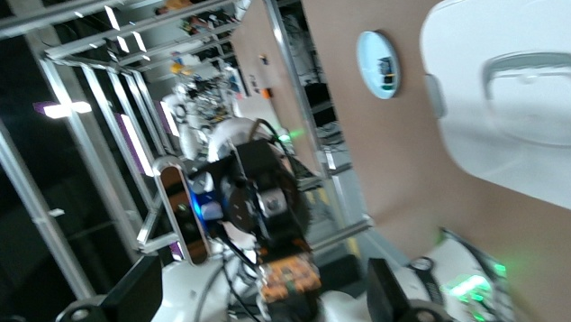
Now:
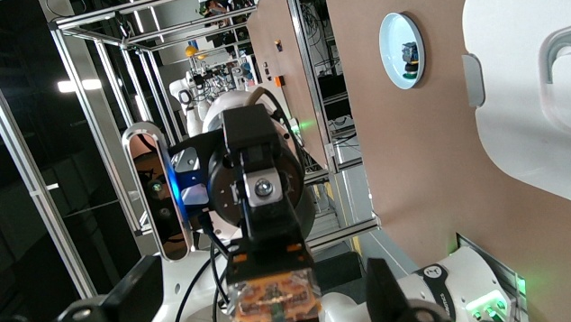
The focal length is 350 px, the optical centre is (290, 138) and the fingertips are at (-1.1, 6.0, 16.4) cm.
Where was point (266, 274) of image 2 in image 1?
[281, 259]
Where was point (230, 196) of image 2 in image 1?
[245, 210]
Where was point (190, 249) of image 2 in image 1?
[209, 255]
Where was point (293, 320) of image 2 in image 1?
[302, 292]
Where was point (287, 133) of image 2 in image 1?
[283, 154]
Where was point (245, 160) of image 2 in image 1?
[257, 183]
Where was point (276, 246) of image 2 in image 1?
[286, 242]
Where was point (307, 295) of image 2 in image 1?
[310, 273]
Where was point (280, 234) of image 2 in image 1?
[288, 233]
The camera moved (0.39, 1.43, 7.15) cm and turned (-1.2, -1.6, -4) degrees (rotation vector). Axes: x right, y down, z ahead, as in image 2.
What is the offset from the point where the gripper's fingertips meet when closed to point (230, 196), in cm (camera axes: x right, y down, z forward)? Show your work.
Match in image 1: (245, 210)
Lens distortion: small, but the shift is too small to rely on once the turn is undone
Estimated depth ~ 25.6 cm
Right of the camera = (x - centre x) * depth / focal length = (230 - 290) * 25.6 / 350 = -4.4 cm
Down from the camera = (y - centre y) * depth / focal length = (196 - 138) * 25.6 / 350 = 4.2 cm
From the fingertips = (right, down, depth) - fingertips = (-4.4, 4.2, 25.6) - (-1.1, 6.0, 16.4) = (-3.3, -1.8, 9.2) cm
Between the fingers? no
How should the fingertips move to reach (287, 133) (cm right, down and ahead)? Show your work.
Match in image 1: (283, 154)
Lens distortion: small
Without the rotation = (283, 154) rotated by (1.2, 1.6, 4) degrees = (292, 146)
Disparity in y = 146 - 133 = 13 px
Pixels from centre = 146 - 138 = 8 px
Depth = (focal length * move down - pixels from centre * move ahead) / disparity = (350 * 1.43 - 8 * 7.15) / 13 = (500.5 - 57.2) / 13 = 443.3 / 13 = 34.1 cm
Right of the camera = (x - centre x) * depth / focal length = (287 - 290) * 34.1 / 350 = -0.3 cm
Down from the camera = (y - centre y) * depth / focal length = (133 - 138) * 34.1 / 350 = -0.5 cm
From the fingertips = (right, down, depth) - fingertips = (-0.3, -0.5, 34.1) - (-1.1, 6.0, 16.4) = (0.8, -6.5, 17.7) cm
Between the fingers? no
